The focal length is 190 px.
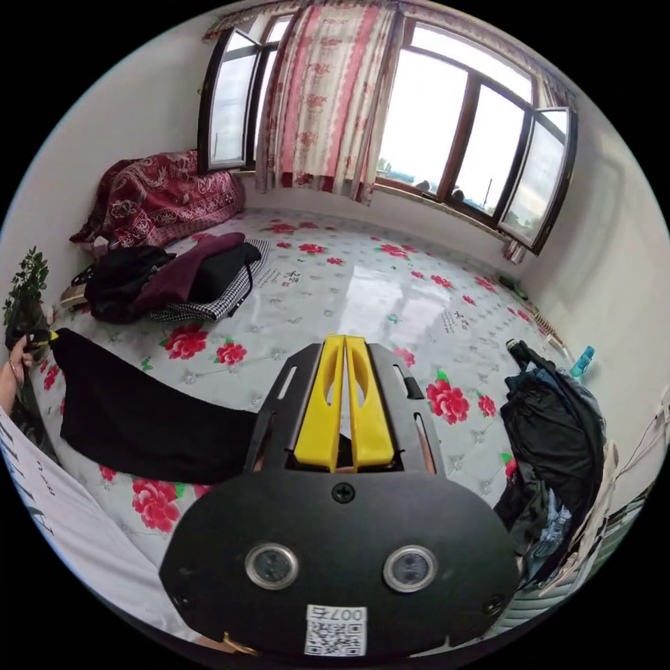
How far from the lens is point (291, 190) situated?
142.1 centimetres

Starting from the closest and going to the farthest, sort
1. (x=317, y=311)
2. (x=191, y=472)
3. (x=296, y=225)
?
(x=191, y=472) < (x=317, y=311) < (x=296, y=225)

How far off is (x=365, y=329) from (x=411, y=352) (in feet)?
0.591

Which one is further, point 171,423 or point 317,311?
point 317,311

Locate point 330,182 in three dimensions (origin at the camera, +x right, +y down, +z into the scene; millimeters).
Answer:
(-44, -1331, 1323)

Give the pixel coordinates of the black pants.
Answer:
(139, 419)

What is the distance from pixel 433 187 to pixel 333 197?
3.303ft

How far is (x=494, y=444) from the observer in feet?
1.442

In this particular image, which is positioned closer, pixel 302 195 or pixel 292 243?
pixel 292 243

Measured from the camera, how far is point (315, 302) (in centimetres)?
74.9

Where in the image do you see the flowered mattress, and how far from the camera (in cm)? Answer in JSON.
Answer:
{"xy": [377, 293], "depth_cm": 86.5}

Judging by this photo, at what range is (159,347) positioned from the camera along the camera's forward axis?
0.486 meters

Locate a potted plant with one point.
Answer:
(28,286)

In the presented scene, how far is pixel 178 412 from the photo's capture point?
0.369m

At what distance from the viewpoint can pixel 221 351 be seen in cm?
52.7

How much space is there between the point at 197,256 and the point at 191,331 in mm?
245

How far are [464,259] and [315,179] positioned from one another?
5.142 feet

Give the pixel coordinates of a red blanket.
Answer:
(160, 195)

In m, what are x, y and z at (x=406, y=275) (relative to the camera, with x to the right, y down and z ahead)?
(0.415, -0.390, 1.067)

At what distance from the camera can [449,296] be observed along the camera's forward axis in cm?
100.9

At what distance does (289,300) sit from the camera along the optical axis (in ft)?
2.415
